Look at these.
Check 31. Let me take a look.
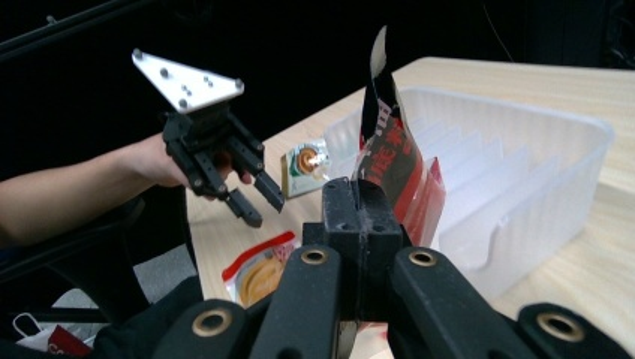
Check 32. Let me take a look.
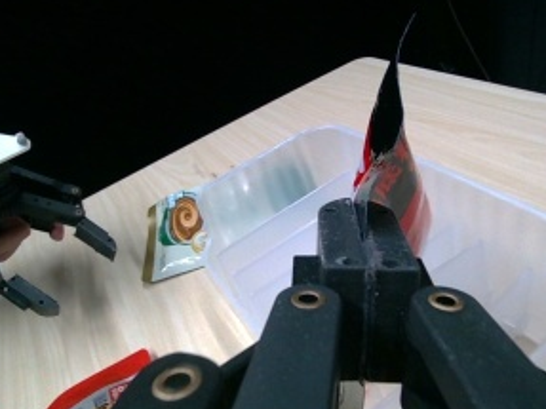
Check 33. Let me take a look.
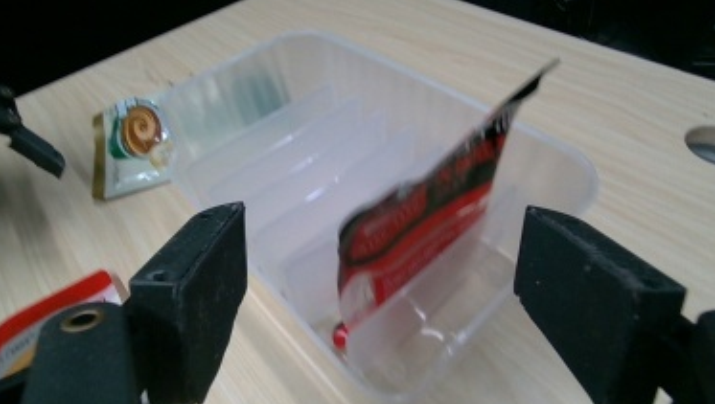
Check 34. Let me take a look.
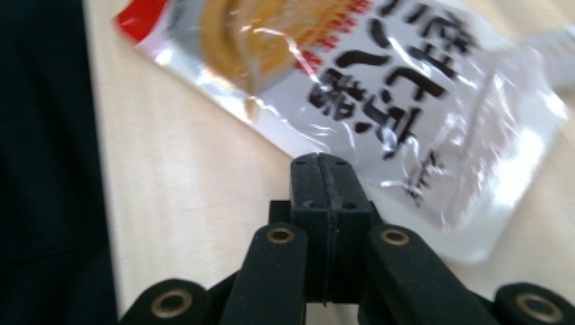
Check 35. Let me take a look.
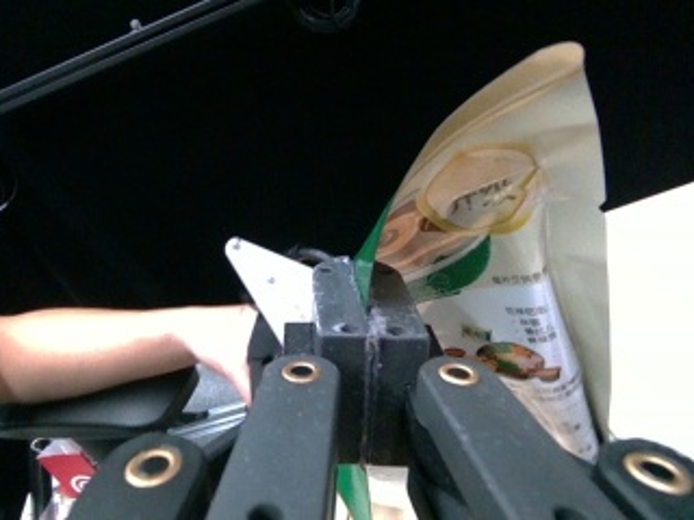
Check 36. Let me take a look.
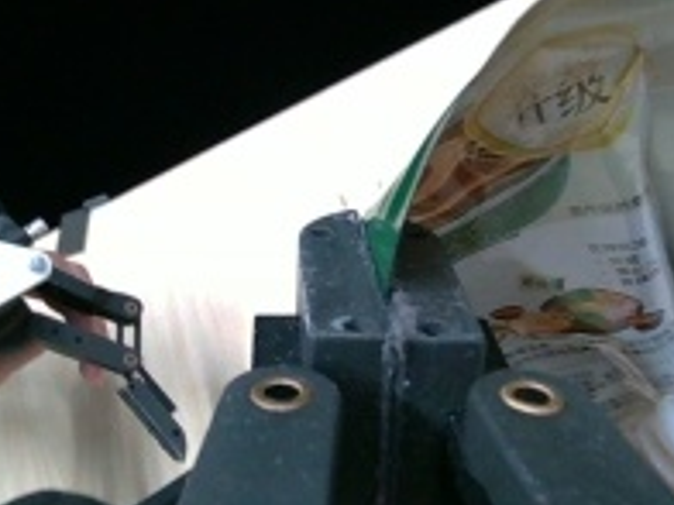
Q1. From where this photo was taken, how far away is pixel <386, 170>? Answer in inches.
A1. Roughly 17.8 inches.

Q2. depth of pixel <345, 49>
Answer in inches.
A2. Roughly 43.3 inches.

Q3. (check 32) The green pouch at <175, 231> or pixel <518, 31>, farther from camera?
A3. Pixel <518, 31>.

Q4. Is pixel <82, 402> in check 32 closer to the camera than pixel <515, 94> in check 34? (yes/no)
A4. No.

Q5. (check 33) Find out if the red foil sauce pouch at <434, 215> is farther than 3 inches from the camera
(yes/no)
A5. Yes.

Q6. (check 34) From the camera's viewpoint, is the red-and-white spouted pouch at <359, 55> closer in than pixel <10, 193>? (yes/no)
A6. Yes.

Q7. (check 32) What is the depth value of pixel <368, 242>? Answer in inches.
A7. Roughly 3.3 inches.

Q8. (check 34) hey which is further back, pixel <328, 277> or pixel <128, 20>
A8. Pixel <128, 20>.

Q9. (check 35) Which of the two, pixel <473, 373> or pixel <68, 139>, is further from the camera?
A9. Pixel <68, 139>.

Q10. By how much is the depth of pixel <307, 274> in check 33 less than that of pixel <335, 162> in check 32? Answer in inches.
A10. 4.6 inches.

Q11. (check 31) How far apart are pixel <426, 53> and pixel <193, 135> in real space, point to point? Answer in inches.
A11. Roughly 48.5 inches.

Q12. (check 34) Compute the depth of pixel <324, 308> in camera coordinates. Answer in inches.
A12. Roughly 3.5 inches.

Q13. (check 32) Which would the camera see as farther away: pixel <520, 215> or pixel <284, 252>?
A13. Pixel <284, 252>.

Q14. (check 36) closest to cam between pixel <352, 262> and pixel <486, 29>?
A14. Pixel <352, 262>.

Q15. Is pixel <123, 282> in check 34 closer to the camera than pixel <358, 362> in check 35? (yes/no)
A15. No.

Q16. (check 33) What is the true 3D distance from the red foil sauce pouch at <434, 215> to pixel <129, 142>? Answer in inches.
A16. Roughly 11.5 inches.

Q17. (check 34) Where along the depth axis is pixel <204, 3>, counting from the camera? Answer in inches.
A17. Roughly 5.0 inches.

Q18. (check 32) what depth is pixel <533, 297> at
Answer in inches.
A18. Roughly 8.6 inches.

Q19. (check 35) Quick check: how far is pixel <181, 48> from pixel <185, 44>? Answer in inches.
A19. Roughly 0.5 inches.

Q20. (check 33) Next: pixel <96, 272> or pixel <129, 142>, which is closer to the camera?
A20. Pixel <96, 272>.

